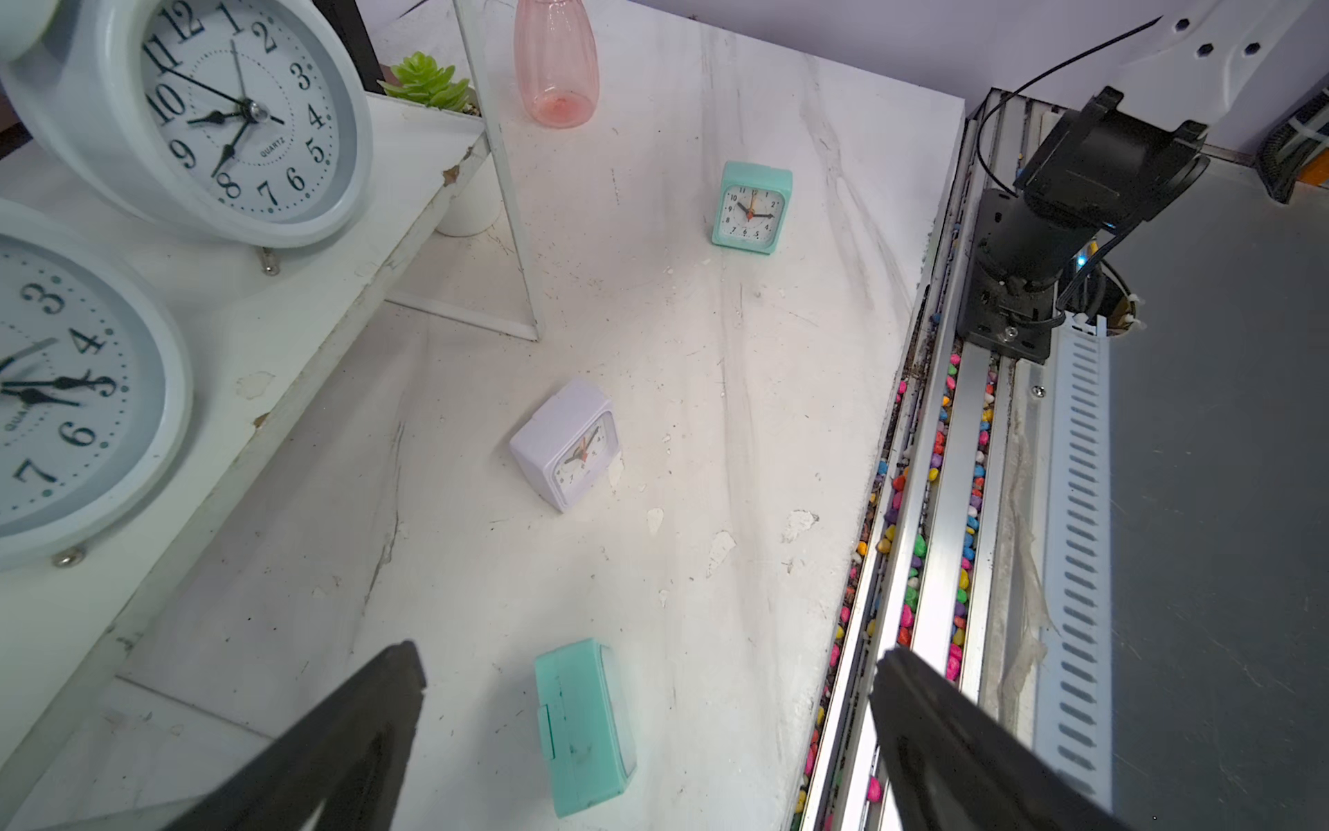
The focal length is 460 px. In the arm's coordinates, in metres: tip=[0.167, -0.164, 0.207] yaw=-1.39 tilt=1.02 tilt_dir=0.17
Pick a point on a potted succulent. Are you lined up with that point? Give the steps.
Potted succulent: at (426, 84)
Going straight down, the gripper lands at: (645, 701)
Gap right in the picture ≈ -0.170 m
Gap up in the picture ≈ 0.374 m
Picture right, in the arm's axes = (cos(yaw), sin(yaw)) = (cos(-1.39), sin(-1.39)) = (0.180, -0.984)
Picture up, in the arm's axes = (-sin(yaw), cos(yaw)) = (0.984, 0.180)
Move = gap right × picture right + gap up × picture up = -0.170 × (0.180, -0.984) + 0.374 × (0.984, 0.180) = (0.337, 0.235) m
New position = tip + move = (0.167, -0.164) + (0.337, 0.235) = (0.504, 0.071) m
Length of the move = √(0.337² + 0.235²) = 0.411 m
Lined up (within 0.02 m)? 0.411 ≥ 0.02, so no
